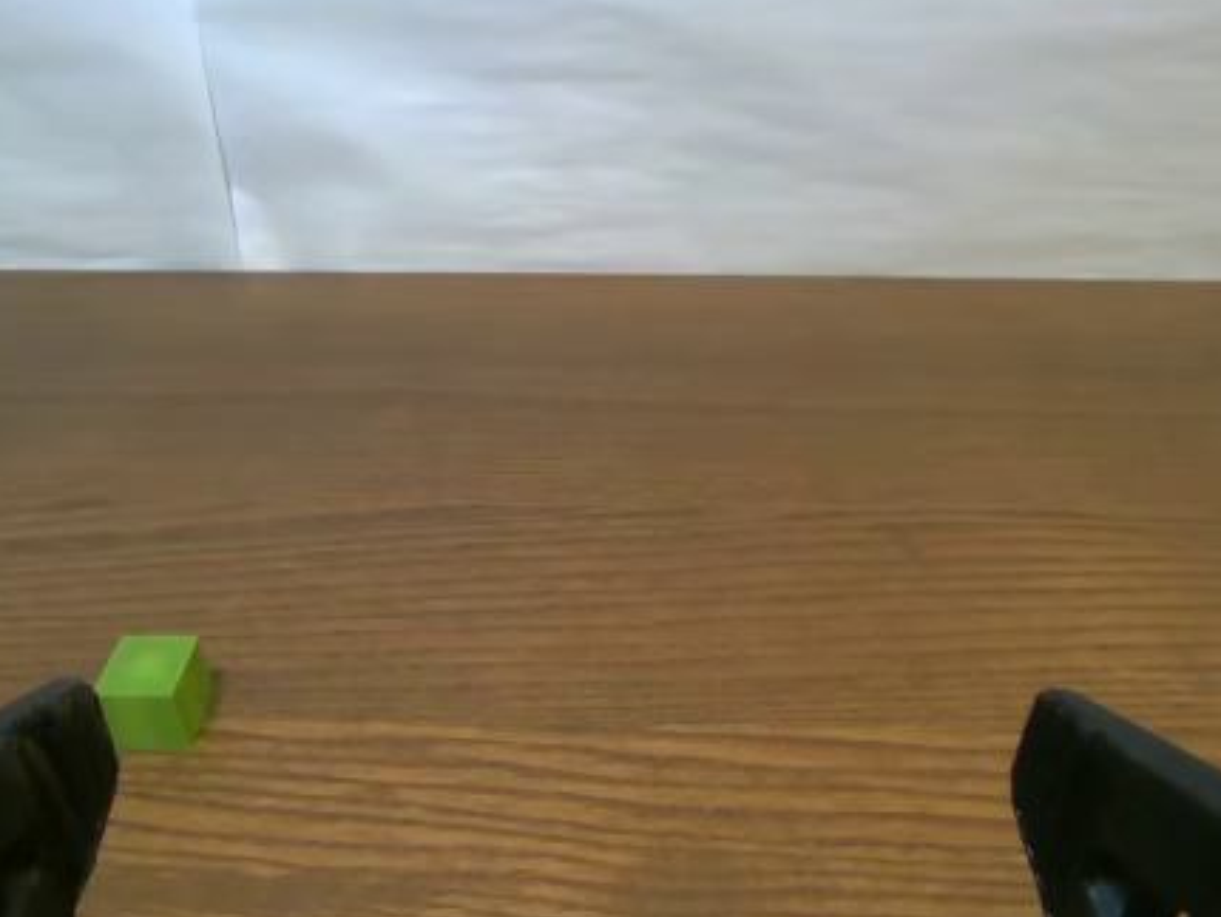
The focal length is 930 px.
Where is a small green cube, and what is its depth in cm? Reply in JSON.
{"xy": [154, 685], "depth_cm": 28.9}
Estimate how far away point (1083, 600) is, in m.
0.361
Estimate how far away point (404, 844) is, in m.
0.273
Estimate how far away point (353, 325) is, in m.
0.569
